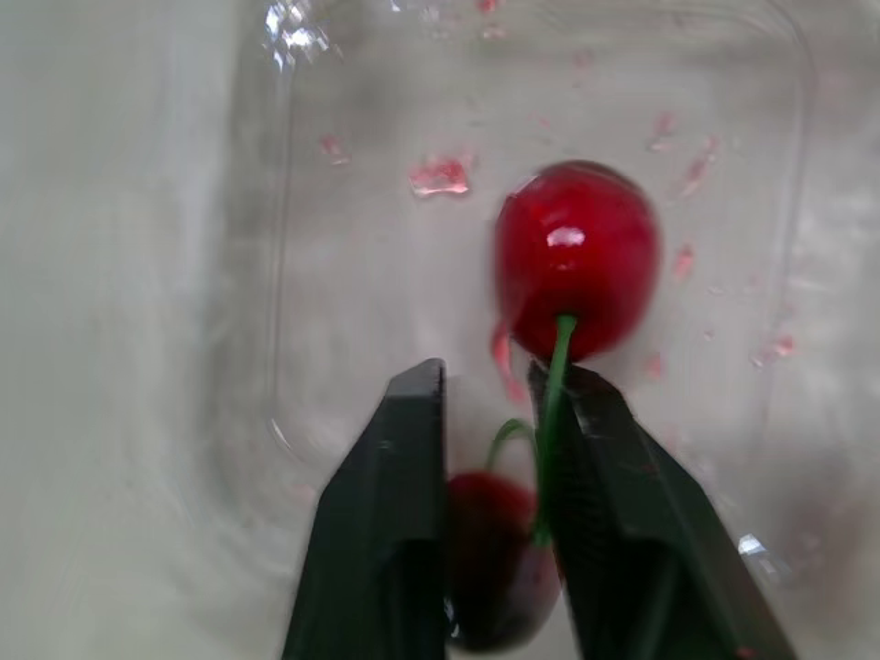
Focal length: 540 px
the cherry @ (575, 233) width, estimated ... 2.9 centimeters
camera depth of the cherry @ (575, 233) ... 8.7 centimeters
